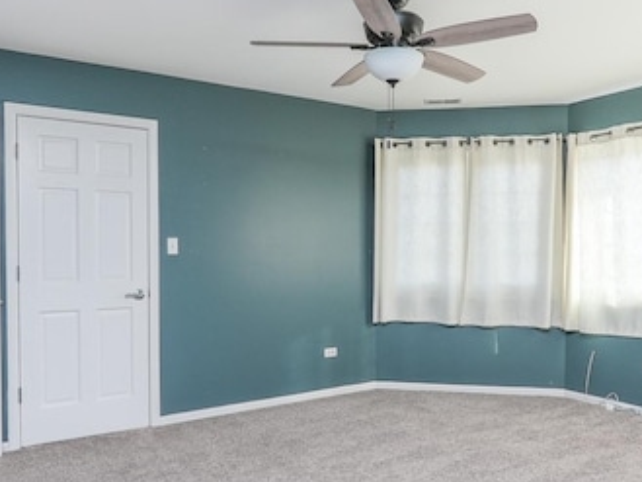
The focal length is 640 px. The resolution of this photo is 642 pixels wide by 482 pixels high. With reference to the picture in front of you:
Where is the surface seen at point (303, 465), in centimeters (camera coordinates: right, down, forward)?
(-9, 129, 364)

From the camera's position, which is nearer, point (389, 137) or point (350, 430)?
point (350, 430)

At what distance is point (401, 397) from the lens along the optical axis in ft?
17.0

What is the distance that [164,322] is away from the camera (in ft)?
15.1

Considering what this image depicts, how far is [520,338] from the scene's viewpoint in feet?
17.1

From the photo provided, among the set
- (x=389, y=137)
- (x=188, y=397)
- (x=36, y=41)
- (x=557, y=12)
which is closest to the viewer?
(x=557, y=12)

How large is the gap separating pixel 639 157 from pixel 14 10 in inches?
160

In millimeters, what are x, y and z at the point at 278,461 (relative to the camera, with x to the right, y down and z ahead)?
(-240, 1290, 3713)

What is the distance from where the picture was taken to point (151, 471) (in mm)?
3597

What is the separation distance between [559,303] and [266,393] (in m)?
2.47

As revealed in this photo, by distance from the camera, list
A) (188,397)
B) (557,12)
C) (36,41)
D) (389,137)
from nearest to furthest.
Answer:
1. (557,12)
2. (36,41)
3. (188,397)
4. (389,137)

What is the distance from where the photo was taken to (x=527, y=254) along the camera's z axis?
201 inches

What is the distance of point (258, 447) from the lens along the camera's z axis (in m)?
3.98

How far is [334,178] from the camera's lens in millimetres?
5387

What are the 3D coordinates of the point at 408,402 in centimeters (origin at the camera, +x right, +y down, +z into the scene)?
(71, 129, 499)

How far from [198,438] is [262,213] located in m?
1.74

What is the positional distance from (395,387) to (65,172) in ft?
10.2

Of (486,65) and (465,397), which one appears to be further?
(465,397)

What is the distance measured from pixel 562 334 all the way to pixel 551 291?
16.3 inches

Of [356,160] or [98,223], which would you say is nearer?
[98,223]

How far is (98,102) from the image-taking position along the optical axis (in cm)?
438

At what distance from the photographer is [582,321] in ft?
16.1

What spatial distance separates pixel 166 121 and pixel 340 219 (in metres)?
1.61
